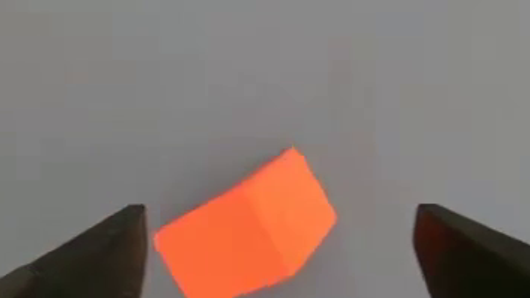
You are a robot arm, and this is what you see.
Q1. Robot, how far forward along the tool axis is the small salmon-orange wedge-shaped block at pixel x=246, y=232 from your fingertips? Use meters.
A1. 0.025

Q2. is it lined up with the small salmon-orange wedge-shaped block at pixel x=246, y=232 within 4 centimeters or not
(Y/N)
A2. Y

